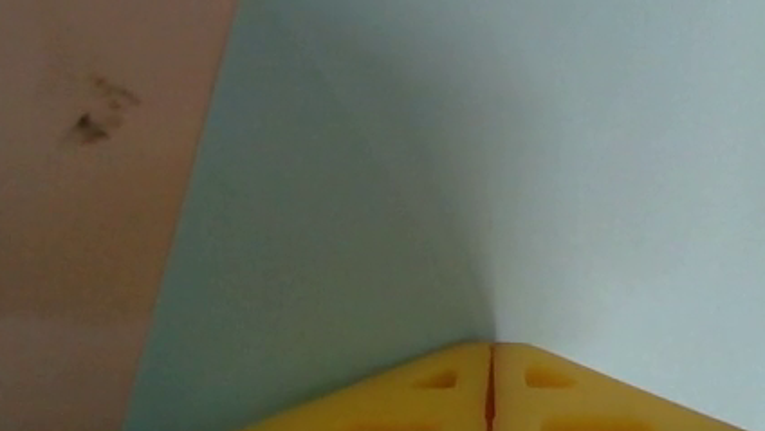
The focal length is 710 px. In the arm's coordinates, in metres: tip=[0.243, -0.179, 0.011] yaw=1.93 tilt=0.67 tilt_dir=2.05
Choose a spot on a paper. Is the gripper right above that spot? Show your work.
Paper: at (605, 40)
Spot straight below the gripper: (483, 370)
Offset right in the image ≈ 0.019 m
Offset up in the image ≈ 0.043 m
Image right, in the arm's axes = (cos(yaw), sin(yaw)) = (cos(1.93), sin(1.93)) = (-0.352, 0.936)
Image up, in the arm's axes = (-sin(yaw), cos(yaw)) = (-0.936, -0.352)
Move = offset right × image right + offset up × image up = 0.019 × (-0.352, 0.936) + 0.043 × (-0.936, -0.352) = (-0.047, 0.003) m
Goal = tip + move = (0.243, -0.179) + (-0.047, 0.003) = (0.196, -0.176) m
Length of the move = √((-0.047)² + 0.003²) = 0.047 m
Lined up (within 0.02 m)? 0.047 ≥ 0.02, so no
